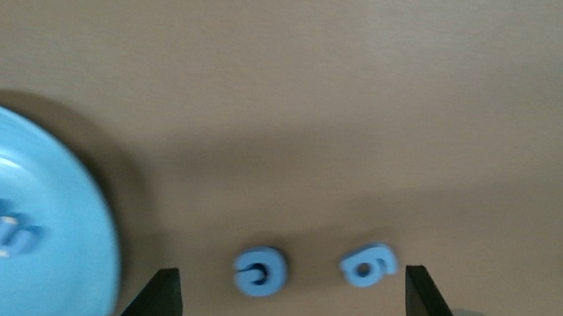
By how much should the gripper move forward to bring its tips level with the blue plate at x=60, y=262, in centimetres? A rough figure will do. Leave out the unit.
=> 8
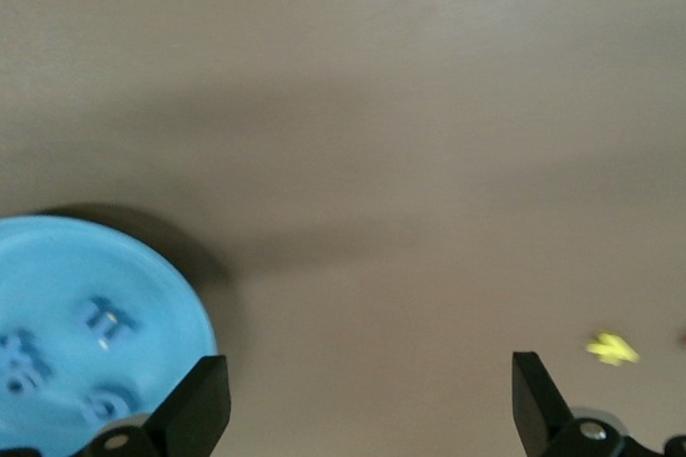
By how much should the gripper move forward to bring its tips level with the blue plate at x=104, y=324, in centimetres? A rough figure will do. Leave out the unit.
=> 16
